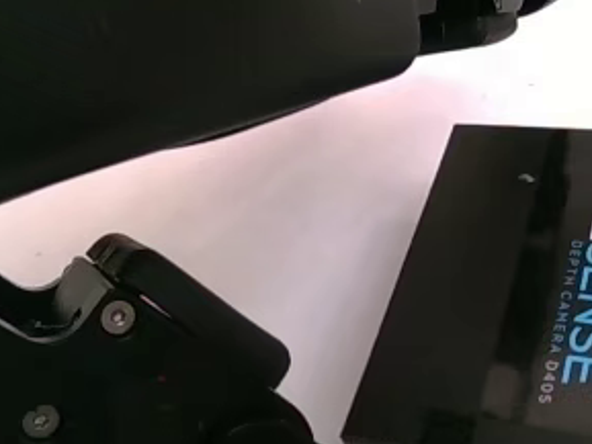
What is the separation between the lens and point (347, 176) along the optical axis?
9.96 inches

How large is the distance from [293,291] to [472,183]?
0.067 m

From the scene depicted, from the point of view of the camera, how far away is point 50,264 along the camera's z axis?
0.259 m

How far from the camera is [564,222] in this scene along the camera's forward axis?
172mm

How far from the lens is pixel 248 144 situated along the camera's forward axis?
27.4 cm

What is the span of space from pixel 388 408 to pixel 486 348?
2.3cm

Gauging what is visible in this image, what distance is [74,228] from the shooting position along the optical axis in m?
0.268

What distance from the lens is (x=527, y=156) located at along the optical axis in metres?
0.188

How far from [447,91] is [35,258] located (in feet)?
0.475

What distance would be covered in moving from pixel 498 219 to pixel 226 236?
99 millimetres

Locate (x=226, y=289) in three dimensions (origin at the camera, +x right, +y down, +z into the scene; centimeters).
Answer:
(-2.0, 2.0, 23.7)

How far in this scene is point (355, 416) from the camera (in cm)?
15.5

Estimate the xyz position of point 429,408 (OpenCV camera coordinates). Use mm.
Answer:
(25, 35, 151)

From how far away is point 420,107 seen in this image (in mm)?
265

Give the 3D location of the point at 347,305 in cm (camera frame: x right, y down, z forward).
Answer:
(1.4, 2.3, 22.3)

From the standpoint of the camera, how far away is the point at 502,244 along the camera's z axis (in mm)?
172
